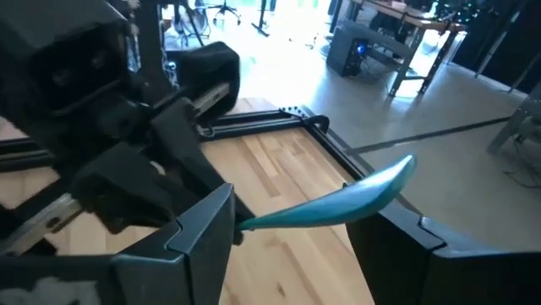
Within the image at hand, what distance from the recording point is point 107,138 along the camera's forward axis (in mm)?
140

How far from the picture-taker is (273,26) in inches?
183.41

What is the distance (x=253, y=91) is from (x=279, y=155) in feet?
7.416

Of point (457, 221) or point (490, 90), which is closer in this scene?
point (457, 221)

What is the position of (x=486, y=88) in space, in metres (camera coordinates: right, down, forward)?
(3.240, -0.925, 4.063)

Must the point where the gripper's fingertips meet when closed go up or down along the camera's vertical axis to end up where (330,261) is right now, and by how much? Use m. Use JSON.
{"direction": "down", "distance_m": 0.161}

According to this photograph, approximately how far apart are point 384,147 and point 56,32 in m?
2.488

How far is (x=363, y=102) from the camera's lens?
301.3 centimetres

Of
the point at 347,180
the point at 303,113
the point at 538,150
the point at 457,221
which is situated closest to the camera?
the point at 347,180

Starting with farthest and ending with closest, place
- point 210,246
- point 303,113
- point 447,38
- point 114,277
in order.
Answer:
point 447,38 > point 303,113 > point 210,246 > point 114,277

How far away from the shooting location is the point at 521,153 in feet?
8.665

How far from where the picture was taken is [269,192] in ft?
1.789

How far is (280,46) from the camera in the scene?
13.493 ft

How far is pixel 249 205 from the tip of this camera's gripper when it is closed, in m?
0.413

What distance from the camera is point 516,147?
8.936 ft

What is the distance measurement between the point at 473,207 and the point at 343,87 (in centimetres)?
185.5

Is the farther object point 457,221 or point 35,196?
point 457,221

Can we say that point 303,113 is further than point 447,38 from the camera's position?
No

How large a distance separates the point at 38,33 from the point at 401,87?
12.827 feet

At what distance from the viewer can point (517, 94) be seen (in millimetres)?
3898

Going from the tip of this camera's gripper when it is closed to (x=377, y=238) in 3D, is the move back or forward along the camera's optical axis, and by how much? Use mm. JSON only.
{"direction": "back", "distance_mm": 28}

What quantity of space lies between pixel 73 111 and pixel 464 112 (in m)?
3.971

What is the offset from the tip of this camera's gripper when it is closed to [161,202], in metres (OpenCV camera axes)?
(-0.063, 0.007, 0.023)

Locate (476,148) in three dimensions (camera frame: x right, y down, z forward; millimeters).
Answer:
(1981, -19, 2608)

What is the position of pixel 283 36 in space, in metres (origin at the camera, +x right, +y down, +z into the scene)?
(0.236, -1.871, 4.529)

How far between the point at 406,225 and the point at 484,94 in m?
4.895

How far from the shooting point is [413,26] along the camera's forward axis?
309.3 cm
